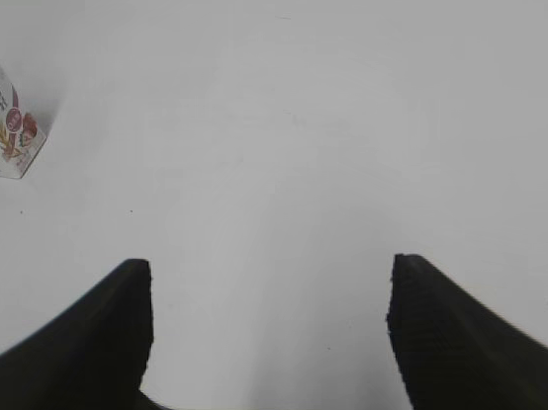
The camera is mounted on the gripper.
- Which would the camera see as farther away: the spot at pixel column 508, row 372 or the spot at pixel column 39, row 261?
- The spot at pixel column 39, row 261 is deeper.
- Compute the depth of the spot at pixel column 407, row 14 in camera coordinates.
- Roughly 21.9 inches.
- From the camera's point of view, is the spot at pixel column 59, row 88 more than 8.1 inches away? Write 1 for yes and 0 for no.
- 1
- Taking depth into account, what's the distance between the spot at pixel column 508, row 372 and the spot at pixel column 43, row 164?
- Straight line: 17.8 inches.
- I need to know if the spot at pixel column 299, row 392 is closer than 20 inches to the camera. Write 1 for yes and 0 for no.
- 1
- Which is more close to camera, the spot at pixel column 449, row 262 or the spot at pixel column 43, row 164?
- That would be the spot at pixel column 449, row 262.
- what is distance between the spot at pixel column 39, row 261 and the spot at pixel column 407, row 14
- Estimated: 18.2 inches.
